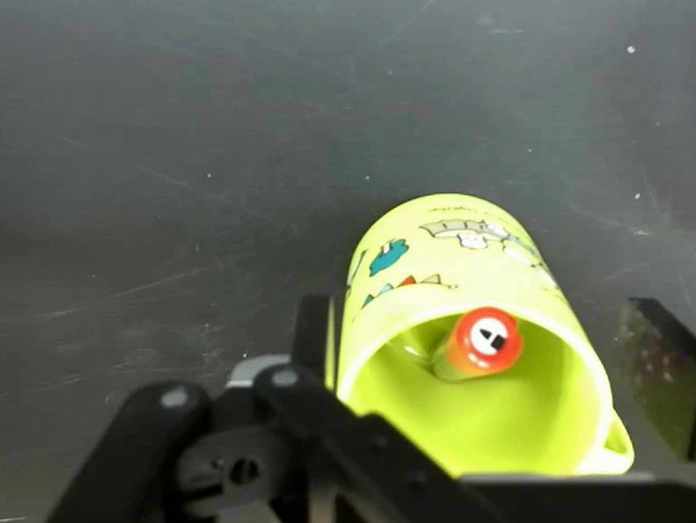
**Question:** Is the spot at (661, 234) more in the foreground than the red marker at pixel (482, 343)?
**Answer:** nope

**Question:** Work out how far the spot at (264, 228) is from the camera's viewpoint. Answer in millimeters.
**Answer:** 287 millimeters

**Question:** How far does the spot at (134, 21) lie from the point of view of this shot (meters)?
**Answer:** 0.252 meters

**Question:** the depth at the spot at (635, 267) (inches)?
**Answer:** 11.4 inches

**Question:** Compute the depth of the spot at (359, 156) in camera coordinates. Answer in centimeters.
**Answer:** 27.2 centimeters

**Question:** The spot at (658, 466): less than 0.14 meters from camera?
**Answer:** nope

